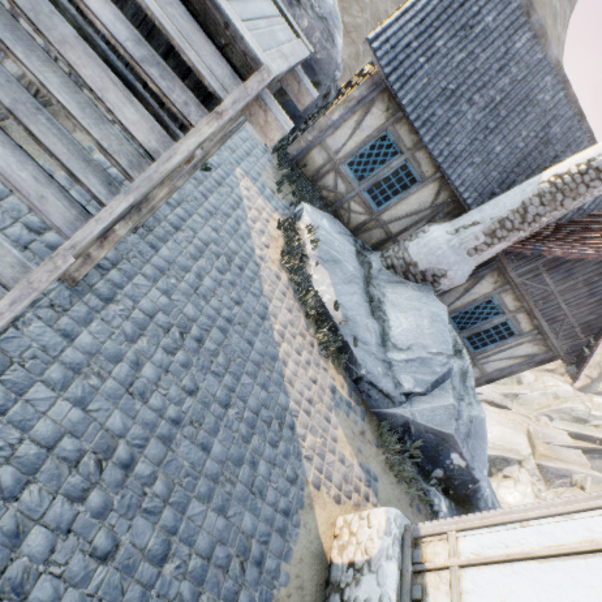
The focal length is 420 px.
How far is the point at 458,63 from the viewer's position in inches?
395

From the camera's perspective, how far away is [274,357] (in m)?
6.75

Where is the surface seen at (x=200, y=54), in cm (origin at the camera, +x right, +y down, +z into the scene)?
(-64, -154, 270)

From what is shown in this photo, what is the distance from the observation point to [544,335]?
12.0 m

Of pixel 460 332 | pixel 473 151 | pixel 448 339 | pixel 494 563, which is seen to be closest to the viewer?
pixel 494 563

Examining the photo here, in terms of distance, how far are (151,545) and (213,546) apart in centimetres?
76

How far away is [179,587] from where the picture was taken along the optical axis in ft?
12.3

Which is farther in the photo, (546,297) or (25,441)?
(546,297)

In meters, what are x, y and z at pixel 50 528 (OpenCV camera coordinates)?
(-2.07, 1.87, 3.16)

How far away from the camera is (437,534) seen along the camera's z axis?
16.8 feet

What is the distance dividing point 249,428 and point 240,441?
279 mm

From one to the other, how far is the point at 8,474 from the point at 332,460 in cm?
473

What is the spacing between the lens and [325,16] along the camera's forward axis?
441 inches

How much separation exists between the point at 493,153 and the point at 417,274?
11.2 ft

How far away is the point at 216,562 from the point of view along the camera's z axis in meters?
4.19

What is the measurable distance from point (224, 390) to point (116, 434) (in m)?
1.72

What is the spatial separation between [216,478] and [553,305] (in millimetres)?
10151

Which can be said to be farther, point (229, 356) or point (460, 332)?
point (460, 332)

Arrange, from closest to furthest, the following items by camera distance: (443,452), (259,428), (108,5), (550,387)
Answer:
(108,5) < (259,428) < (443,452) < (550,387)

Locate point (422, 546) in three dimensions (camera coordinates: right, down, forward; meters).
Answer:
(1.51, 3.08, 5.12)

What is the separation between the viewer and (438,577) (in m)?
4.69

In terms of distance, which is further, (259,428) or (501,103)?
(501,103)

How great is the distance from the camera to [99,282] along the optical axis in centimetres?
474
